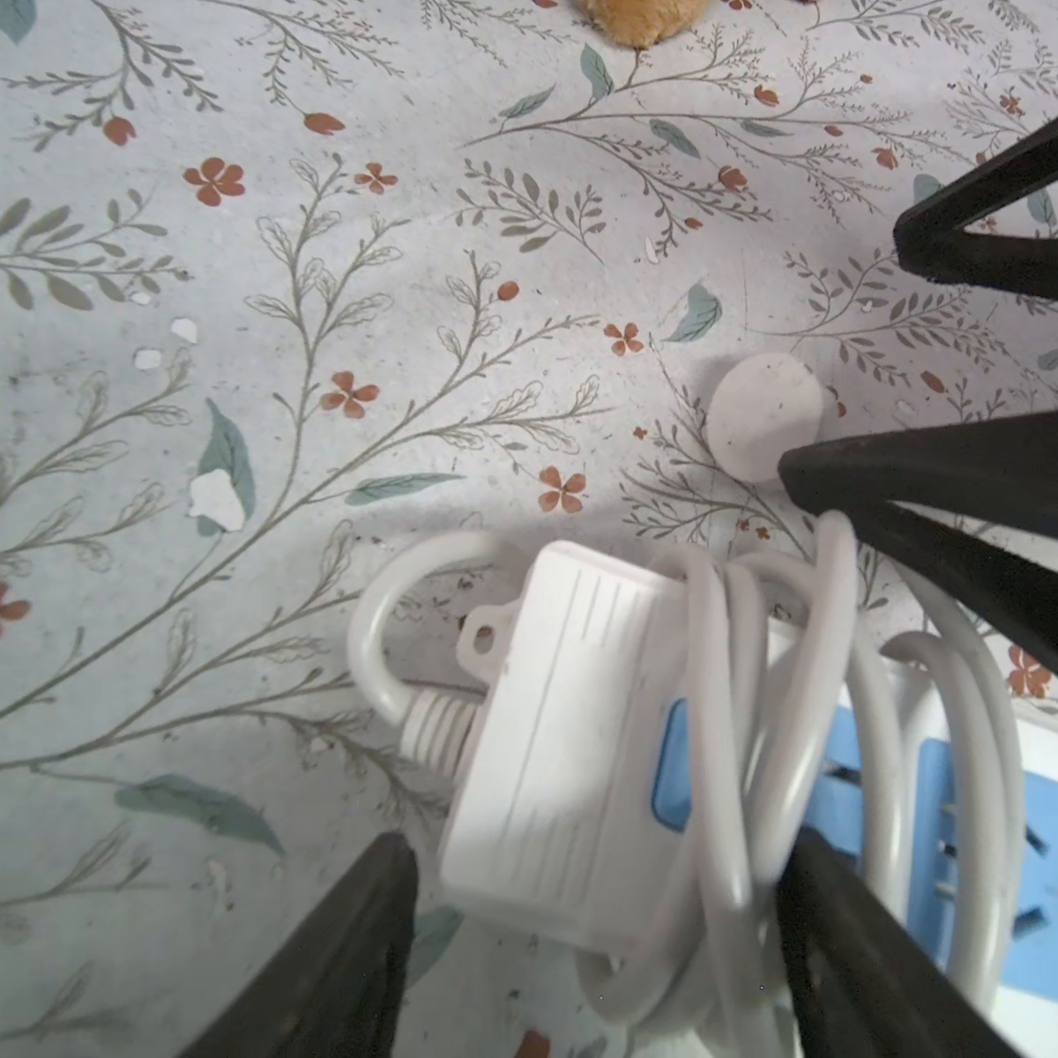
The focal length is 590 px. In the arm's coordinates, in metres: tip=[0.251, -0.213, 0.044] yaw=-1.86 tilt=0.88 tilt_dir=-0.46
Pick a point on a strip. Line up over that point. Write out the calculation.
Strip: at (582, 714)
Going straight down, the gripper lands at: (610, 858)
Offset right in the image: about -0.005 m
Offset up in the image: about 0.020 m
Image right, in the arm's axes = (cos(yaw), sin(yaw)) = (cos(-1.86), sin(-1.86)) = (-0.285, -0.958)
Image up, in the arm's axes = (-sin(yaw), cos(yaw)) = (0.958, -0.285)
Move = offset right * image right + offset up * image up = -0.005 * (-0.285, -0.958) + 0.020 * (0.958, -0.285) = (0.021, -0.001) m
Goal = tip + move = (0.251, -0.213) + (0.021, -0.001) = (0.272, -0.214) m
Distance to move = sqrt(0.021^2 + (-0.001)^2) = 0.021 m
Already lined up (within 0.02 m)? 0.021 >= 0.02, so no
